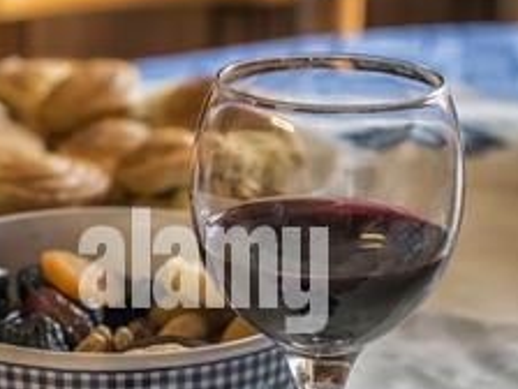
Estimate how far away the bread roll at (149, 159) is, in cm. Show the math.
Edge pixels: (113, 172), (190, 172)
Actual size ≈ 5.6 cm
Size in pixels = 190 − 113 = 77 px
Focal length ≈ 1420 px
Depth = focal length × actual size / size in pixels = 1420 × 5.6 / 77 = 103.3 cm
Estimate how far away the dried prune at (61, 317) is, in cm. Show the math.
Edge pixels: (28, 289), (89, 335)
Actual size ≈ 3.9 cm
Size in pixels = √((89 − 28)² + (335 − 289)²) = 76 px
Depth = focal length × actual size / size in pixels = 1420 × 3.9 / 76 = 72.9 cm
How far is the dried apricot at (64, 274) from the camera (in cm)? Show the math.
Edge pixels: (40, 254), (87, 266)
Actual size ≈ 2.6 cm
Size in pixels = √((87 − 40)² + (266 − 254)²) = 49 px
Depth = focal length × actual size / size in pixels = 1420 × 2.6 / 49 = 75.3 cm
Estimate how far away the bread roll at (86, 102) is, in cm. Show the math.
Edge pixels: (34, 116), (140, 76)
Actual size ≈ 9.1 cm
Size in pixels = √((140 − 34)² + (116 − 76)²) = 113 px
Depth = focal length × actual size / size in pixels = 1420 × 9.1 / 113 = 114.4 cm
